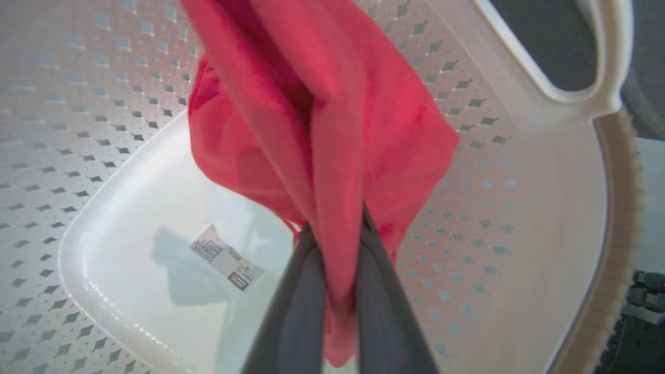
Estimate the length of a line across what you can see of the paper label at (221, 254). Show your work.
Actual size: about 5.9 cm
Edges: (199, 235), (254, 284)
Size in pixels = sqrt((254 - 199)^2 + (284 - 235)^2) = 74 px
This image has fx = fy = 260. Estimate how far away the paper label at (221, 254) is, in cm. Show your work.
Depth = focal length * actual size / size in pixels = 260 * 5.9 / 74 = 20.7 cm
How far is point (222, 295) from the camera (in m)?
0.20
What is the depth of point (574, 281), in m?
0.12
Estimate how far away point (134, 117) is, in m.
0.13
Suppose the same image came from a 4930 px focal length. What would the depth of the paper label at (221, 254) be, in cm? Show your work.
Depth = focal length * actual size / size in pixels = 4930 * 5.9 / 74 = 393.1 cm
